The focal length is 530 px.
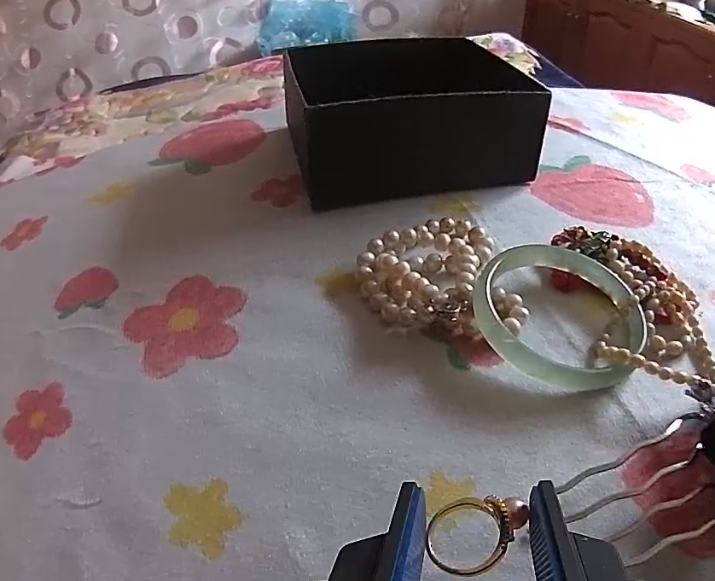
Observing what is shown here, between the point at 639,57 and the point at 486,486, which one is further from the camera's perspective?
the point at 639,57

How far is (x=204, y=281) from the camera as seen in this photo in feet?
0.75

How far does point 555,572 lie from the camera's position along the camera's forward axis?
75 millimetres

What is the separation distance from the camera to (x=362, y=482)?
150 mm

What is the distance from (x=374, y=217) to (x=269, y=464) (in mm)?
140

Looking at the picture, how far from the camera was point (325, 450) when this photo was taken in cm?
16.0

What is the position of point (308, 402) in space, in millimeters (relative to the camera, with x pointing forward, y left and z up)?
(175, 17, -37)

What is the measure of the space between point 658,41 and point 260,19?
57.44 inches

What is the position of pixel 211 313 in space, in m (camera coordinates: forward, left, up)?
(0.212, 0.061, -0.008)

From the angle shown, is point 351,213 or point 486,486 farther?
point 351,213

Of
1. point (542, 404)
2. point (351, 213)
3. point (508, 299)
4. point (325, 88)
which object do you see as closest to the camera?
point (542, 404)

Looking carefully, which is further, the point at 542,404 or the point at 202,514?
the point at 542,404

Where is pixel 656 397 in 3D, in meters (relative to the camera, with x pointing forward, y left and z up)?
(0.165, -0.108, -0.037)

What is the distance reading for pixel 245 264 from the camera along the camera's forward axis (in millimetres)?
235

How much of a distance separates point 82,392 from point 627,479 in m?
0.20

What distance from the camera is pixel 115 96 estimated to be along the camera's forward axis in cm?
124.7

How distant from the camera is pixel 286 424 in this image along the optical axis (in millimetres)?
168

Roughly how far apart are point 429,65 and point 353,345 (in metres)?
0.24

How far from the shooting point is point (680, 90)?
1357mm

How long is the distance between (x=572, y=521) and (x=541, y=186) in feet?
0.65

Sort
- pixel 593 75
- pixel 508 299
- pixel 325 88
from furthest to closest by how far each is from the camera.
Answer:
pixel 593 75
pixel 325 88
pixel 508 299

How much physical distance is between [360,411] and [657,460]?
101 mm

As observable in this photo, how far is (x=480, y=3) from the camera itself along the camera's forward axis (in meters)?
2.00
